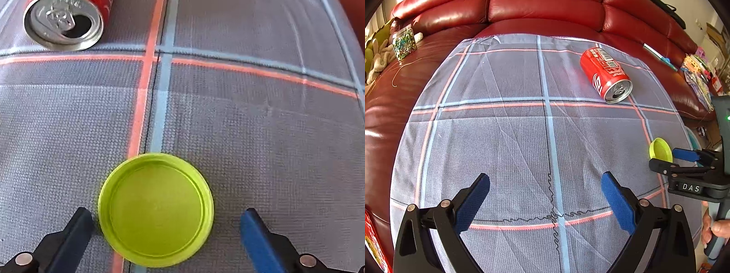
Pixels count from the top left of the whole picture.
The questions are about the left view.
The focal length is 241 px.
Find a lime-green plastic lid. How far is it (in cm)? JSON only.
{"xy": [155, 209], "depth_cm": 11.9}
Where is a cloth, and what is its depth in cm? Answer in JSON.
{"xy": [269, 131], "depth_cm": 13.6}
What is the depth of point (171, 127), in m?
0.136
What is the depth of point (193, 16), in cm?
16.4
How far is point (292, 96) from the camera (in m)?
0.144
